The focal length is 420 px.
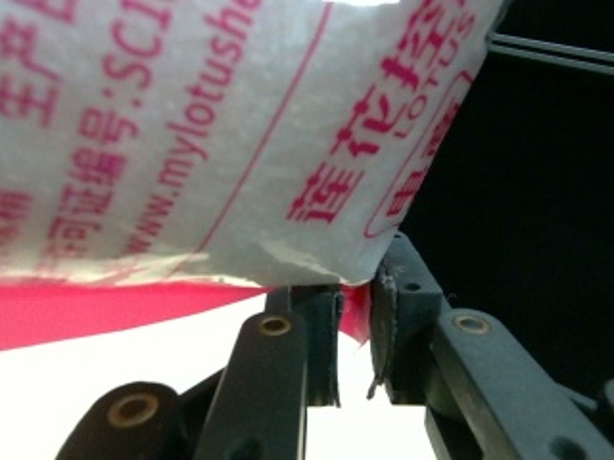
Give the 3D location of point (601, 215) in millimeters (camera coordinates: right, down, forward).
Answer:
(191, -9, 265)

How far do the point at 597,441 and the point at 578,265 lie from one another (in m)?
0.27

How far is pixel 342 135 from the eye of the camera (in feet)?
0.18

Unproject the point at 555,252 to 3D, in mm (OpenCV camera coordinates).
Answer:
(170, 15, 281)

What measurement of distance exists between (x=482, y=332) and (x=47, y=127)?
0.07 meters

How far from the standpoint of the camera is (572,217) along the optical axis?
0.27 metres

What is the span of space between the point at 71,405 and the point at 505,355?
171mm

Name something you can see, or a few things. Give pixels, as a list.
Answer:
- bag (194, 135)

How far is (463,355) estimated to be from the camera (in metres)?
0.06

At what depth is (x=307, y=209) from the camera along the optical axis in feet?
0.20

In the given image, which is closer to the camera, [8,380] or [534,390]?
[534,390]

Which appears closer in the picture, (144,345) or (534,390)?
(534,390)

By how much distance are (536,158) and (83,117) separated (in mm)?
292

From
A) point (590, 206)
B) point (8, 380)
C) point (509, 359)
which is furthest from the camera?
point (590, 206)

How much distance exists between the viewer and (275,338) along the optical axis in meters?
0.07

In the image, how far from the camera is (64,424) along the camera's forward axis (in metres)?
0.16

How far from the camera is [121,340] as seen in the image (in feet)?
0.69

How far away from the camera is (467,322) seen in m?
0.07
